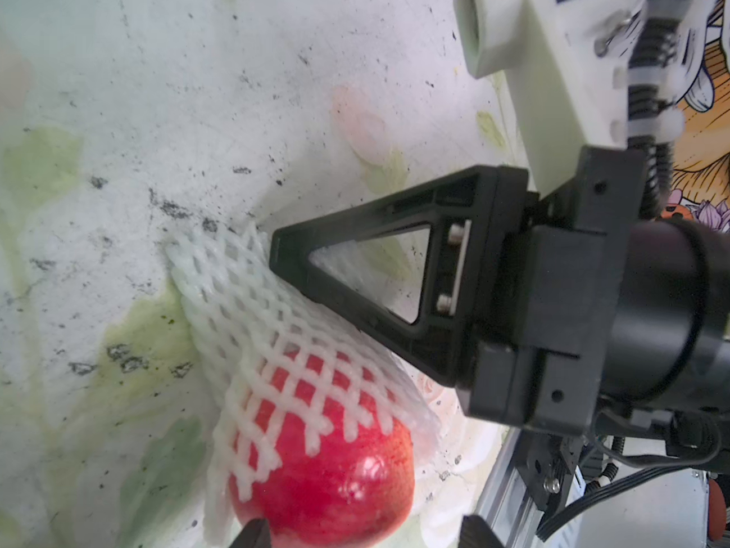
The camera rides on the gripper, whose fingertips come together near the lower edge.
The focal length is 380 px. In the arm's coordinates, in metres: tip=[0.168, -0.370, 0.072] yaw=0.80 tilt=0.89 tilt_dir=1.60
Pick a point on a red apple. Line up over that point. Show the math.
Red apple: at (331, 484)
Where the gripper would land: (360, 535)
Offset right in the picture ≈ -0.008 m
Offset up in the picture ≈ 0.013 m
Picture right, in the arm's axes = (cos(yaw), sin(yaw)) = (cos(0.80), sin(0.80)) = (0.697, 0.717)
Picture up, in the arm's axes = (-sin(yaw), cos(yaw)) = (-0.717, 0.697)
Move = offset right × picture right + offset up × picture up = -0.008 × (0.697, 0.717) + 0.013 × (-0.717, 0.697) = (-0.015, 0.003) m
New position = tip + move = (0.168, -0.370) + (-0.015, 0.003) = (0.153, -0.367) m
Distance to move = √((-0.015)² + 0.003²) = 0.015 m
Lined up before the move (within 0.02 m)? 0.015 < 0.02, so yes
